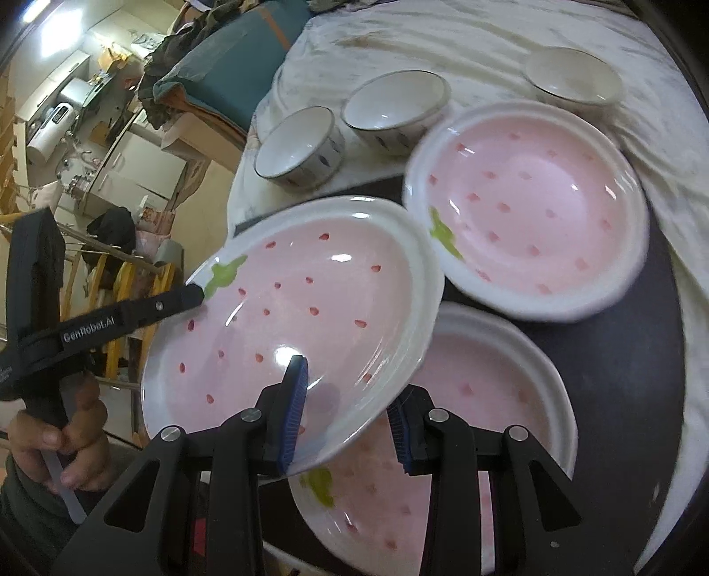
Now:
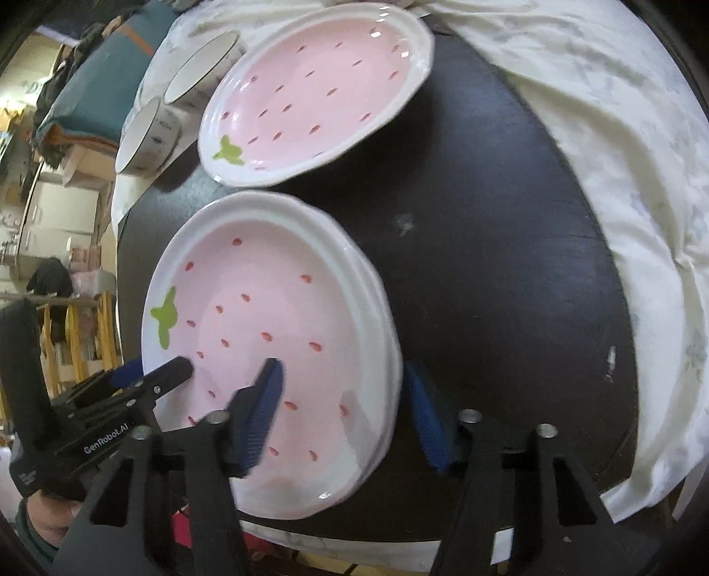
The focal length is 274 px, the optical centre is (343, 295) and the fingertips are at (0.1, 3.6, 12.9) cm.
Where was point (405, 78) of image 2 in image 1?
[621, 245]
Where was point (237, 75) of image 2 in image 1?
[446, 135]
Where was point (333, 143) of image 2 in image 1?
[552, 281]
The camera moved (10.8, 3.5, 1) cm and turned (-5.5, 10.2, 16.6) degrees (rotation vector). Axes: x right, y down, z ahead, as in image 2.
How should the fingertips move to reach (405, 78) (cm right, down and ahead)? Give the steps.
Match in image 1: (621, 245)
Lens distortion: too large to triangulate
Depth ≈ 12.7 cm
Right of the camera ≈ 3.9 cm
Down from the camera ≈ -13.4 cm
Offset = (right, down, depth) - fingertips = (3.9, -13.4, 12.7) - (0.1, 3.6, 12.9) = (3.8, -17.0, -0.2) cm
Between the fingers? no
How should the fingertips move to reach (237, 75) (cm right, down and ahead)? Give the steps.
Match in image 1: (446, 135)
Lens distortion: too large to triangulate
Depth ≈ 18.0 cm
Right of the camera ≈ -10.0 cm
Down from the camera ≈ -20.6 cm
Offset = (right, down, depth) - fingertips = (-10.0, -20.6, 18.0) - (0.1, 3.6, 12.9) = (-10.1, -24.2, 5.1) cm
Between the fingers? no
